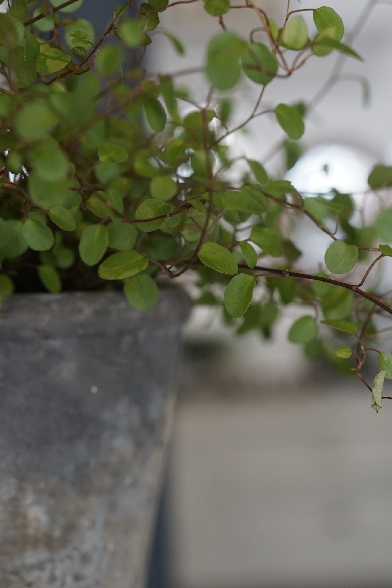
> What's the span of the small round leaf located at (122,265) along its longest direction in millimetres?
16 mm.
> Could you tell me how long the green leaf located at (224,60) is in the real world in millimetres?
15 mm.
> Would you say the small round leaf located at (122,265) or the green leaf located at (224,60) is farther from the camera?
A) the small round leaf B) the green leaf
A
